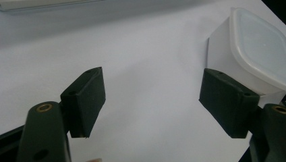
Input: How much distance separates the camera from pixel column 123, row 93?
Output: Estimated at 17.5cm.
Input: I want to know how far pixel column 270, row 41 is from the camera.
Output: Depth: 22.5cm.
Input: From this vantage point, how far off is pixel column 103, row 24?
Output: I'd say 20.7cm.
